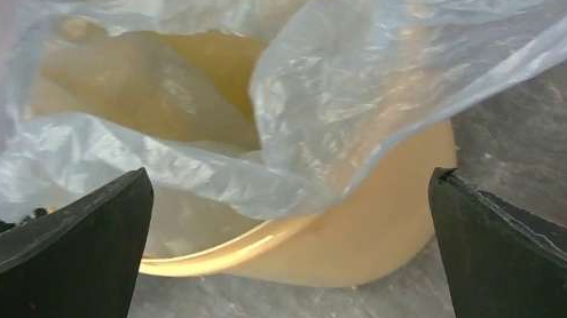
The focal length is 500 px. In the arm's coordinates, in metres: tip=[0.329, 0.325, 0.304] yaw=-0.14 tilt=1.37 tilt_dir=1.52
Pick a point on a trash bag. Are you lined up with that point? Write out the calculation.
Trash bag: pixel (352, 93)
Spot straight below the gripper: (447, 297)
Offset right in the picture ≈ 0.013 m (measured parallel to the ground, though from here the point appears left of the landing spot)
Offset up in the picture ≈ 0.042 m
Picture right, in the arm's axes = (cos(yaw), sin(yaw)) = (cos(-0.14), sin(-0.14)) = (0.990, -0.140)
Picture up, in the arm's axes = (-sin(yaw), cos(yaw)) = (0.140, 0.990)
Move = offset right × picture right + offset up × picture up = 0.013 × (0.990, -0.140) + 0.042 × (0.140, 0.990) = (0.019, 0.040) m
Target = tip + move = (0.329, 0.325) + (0.019, 0.040) = (0.348, 0.365) m
Distance to move = √(0.019² + 0.040²) = 0.044 m
Lined up (within 0.02 m)? 0.044 ≥ 0.02, so no
